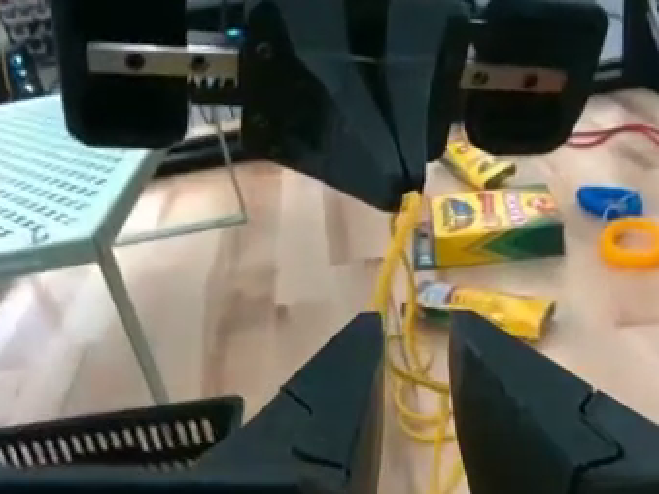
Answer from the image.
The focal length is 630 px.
If a grasp were aimed at the exact centre of this view, on which side of the gripper would the yellow-and-green crayon box located at <483, 226> be, right or left?
Right.
Could the gripper sweep through the whole left half of the photo and hit the part of the black basket located at <154, 438>?
Yes.
